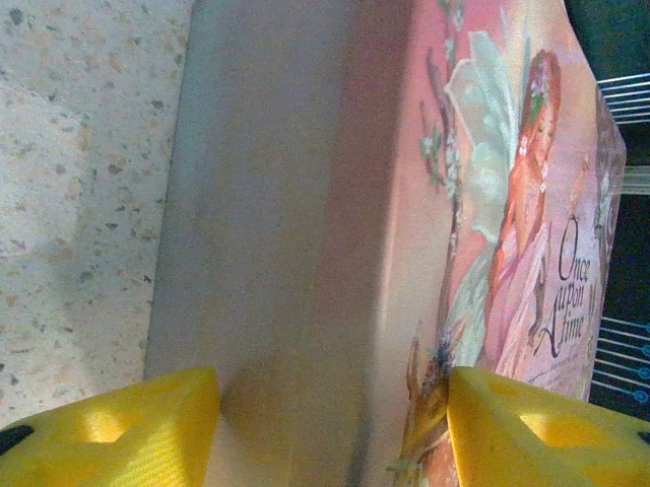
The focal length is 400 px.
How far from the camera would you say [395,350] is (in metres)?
0.07

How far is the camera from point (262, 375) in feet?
0.27

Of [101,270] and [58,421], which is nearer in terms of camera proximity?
[58,421]

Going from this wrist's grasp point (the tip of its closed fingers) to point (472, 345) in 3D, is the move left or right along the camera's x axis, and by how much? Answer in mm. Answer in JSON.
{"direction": "right", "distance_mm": 35}

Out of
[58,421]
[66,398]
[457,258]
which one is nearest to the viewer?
[58,421]

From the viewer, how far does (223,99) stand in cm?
10.1

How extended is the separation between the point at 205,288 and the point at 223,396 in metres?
0.03

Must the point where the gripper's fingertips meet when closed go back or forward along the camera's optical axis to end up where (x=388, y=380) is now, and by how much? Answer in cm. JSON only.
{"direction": "back", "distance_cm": 2.3}

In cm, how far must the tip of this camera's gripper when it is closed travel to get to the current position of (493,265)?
5.1

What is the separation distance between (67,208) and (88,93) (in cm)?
3.1

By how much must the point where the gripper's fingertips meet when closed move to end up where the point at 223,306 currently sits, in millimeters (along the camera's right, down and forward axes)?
(-25, -19, 0)

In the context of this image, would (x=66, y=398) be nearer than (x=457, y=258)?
No

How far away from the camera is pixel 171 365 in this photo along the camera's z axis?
10.8 cm

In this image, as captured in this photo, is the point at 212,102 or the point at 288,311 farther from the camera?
the point at 212,102

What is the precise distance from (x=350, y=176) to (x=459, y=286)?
0.04 metres

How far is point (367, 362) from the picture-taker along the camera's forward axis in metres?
0.07

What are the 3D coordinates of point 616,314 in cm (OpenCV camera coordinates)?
(50.8, 12.4, 68.0)

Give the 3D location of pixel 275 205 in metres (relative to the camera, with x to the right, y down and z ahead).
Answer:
(-0.010, -0.008, 0.084)

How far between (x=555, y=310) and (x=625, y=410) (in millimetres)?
678

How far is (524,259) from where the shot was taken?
4.65 inches

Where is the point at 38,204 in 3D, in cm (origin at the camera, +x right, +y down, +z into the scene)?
(-7.3, -1.0, 10.0)

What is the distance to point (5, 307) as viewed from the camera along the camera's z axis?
0.321 ft

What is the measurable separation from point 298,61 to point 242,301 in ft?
0.17

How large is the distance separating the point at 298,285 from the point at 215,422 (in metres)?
0.04

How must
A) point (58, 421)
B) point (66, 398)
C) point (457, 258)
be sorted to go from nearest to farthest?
1. point (58, 421)
2. point (457, 258)
3. point (66, 398)

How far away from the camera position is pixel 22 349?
0.333 feet

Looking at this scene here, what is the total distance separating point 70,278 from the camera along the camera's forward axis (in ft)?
0.35
